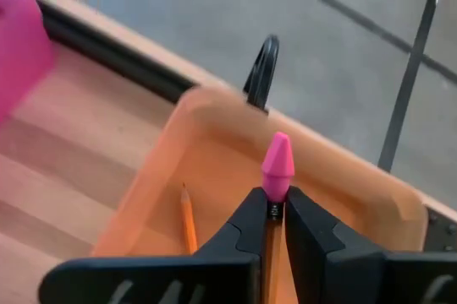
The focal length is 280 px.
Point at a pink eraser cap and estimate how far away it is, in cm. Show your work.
Pixel: (277, 167)
Opposite edges: (278, 132), (278, 202)
Size in the image = 202 - 132 = 70 px
True size ~ 2.7 cm
Depth = focal length * true size / size in the image = 280 * 2.7 / 70 = 10.8 cm
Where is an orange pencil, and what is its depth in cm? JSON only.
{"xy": [190, 236], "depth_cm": 20.8}
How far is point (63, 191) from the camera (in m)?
0.201
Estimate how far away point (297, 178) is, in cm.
24.2
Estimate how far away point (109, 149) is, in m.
0.216
